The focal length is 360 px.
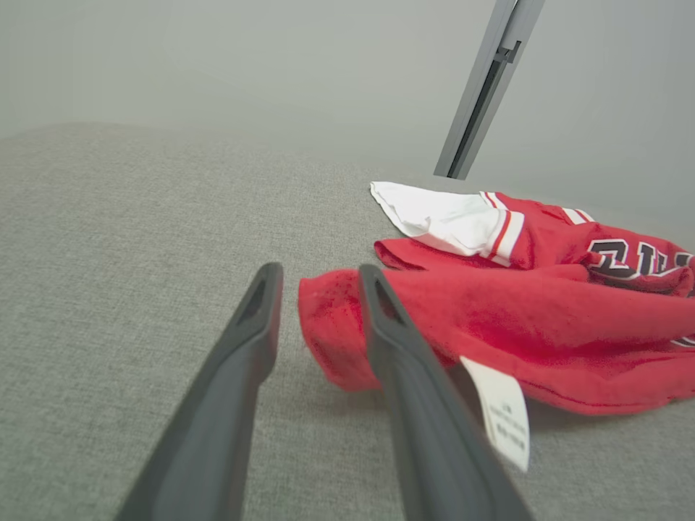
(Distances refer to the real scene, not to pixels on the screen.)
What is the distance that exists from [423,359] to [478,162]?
28.72 inches

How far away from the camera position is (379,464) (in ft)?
0.496

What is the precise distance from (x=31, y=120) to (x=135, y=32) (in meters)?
0.310

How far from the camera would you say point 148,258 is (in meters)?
0.216

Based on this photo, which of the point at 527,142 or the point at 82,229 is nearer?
the point at 82,229

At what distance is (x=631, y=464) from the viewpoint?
0.558ft

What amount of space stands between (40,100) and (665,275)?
3.138 feet

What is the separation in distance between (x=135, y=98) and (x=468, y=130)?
0.633 metres

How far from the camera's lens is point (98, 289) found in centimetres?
19.1

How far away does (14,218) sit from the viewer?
22.7cm

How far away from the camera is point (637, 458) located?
17.3 cm

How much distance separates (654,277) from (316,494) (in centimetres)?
25.4

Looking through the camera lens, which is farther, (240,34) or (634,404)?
(240,34)

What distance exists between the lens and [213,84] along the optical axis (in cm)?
62.1

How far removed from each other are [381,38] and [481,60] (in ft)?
0.587

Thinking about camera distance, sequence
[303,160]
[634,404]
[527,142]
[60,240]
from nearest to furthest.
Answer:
[634,404] → [60,240] → [303,160] → [527,142]

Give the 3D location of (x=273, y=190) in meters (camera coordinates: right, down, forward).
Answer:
(-0.065, -0.063, 0.313)

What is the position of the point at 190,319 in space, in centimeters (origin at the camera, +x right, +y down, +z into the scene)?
(-8.3, 3.1, 18.7)

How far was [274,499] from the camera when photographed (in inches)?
5.32

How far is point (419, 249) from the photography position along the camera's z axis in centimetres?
26.2

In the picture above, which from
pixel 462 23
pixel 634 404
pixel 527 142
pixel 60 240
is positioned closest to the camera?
pixel 634 404

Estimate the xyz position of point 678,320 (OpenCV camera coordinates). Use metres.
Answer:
(0.187, 0.034, 0.201)

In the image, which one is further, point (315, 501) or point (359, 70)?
point (359, 70)
